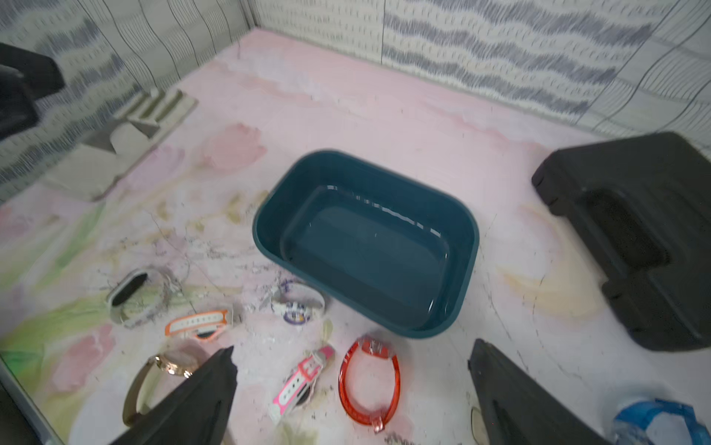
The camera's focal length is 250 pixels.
Seen in this image, does the gripper lie right or left of the translucent red watch at pixel (376, 419)?

left

To reach the beige watch at pixel (174, 362), does the translucent red watch at pixel (376, 419) need to go left or right, judging by the image?

left

Would the fingertips undershoot the level of the translucent red watch at pixel (376, 419) were the gripper moved 100 mm forward along its axis?

no

